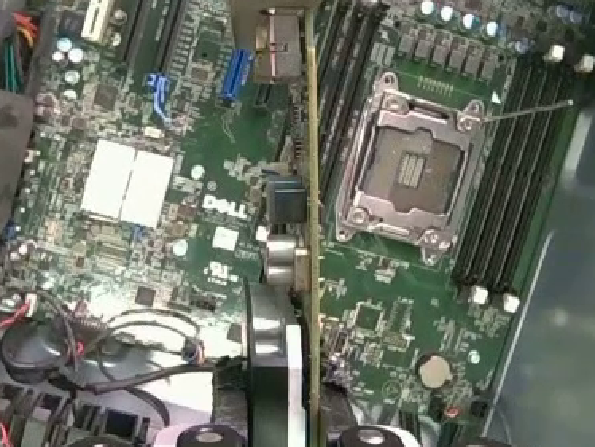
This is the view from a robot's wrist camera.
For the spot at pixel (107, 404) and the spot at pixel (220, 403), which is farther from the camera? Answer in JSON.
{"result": "spot at pixel (107, 404)"}

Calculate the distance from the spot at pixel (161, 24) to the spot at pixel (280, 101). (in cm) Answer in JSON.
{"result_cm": 8.0}

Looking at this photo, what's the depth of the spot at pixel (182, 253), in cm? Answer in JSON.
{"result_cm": 35.6}

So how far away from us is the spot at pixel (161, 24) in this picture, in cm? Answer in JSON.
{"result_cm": 34.3}

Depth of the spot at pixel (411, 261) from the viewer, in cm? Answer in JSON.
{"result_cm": 38.6}

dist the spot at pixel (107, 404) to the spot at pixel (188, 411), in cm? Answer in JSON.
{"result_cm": 5.4}

